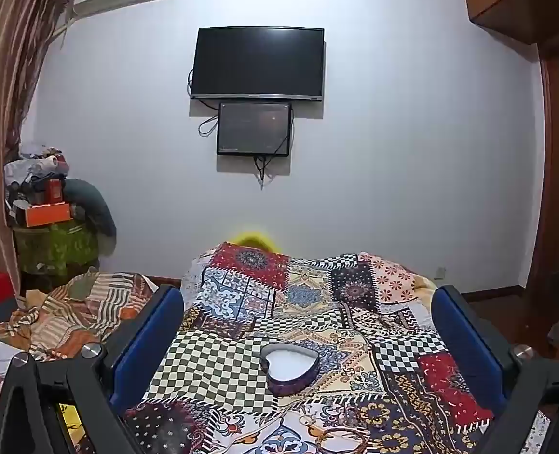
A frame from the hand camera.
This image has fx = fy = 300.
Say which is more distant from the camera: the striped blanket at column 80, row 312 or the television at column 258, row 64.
The television
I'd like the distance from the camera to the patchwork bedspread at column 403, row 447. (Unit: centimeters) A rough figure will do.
24 cm
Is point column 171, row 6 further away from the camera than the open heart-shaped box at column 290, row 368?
Yes
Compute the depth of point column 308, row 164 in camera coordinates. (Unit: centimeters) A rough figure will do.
164 cm
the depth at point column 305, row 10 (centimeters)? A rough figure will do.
143 cm
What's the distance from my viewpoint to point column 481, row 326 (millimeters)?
76 mm
